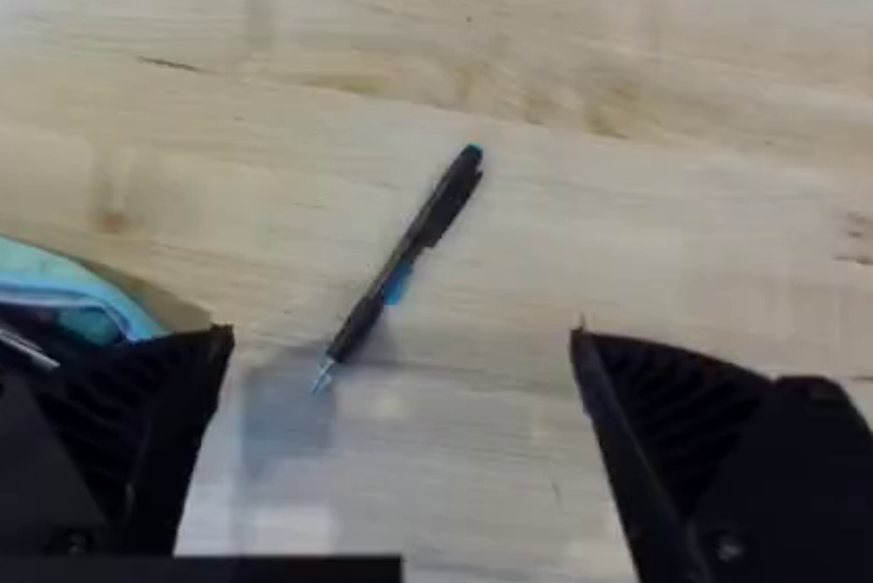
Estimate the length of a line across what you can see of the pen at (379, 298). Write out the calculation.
True size ≈ 14.4 cm
Edge pixels: (315, 394), (479, 152)
Size in the image = √((479 - 315)² + (394 - 152)²) = 292 px
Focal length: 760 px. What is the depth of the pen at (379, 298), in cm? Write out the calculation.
Distance = focal length × true size / size in the image = 760 × 14.4 / 292 = 37.5 cm
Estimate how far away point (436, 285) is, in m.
0.38
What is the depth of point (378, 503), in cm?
36.2
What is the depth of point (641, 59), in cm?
40.1
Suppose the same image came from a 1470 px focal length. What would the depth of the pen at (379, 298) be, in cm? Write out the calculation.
Distance = focal length × true size / size in the image = 1470 × 14.4 / 292 = 72.5 cm
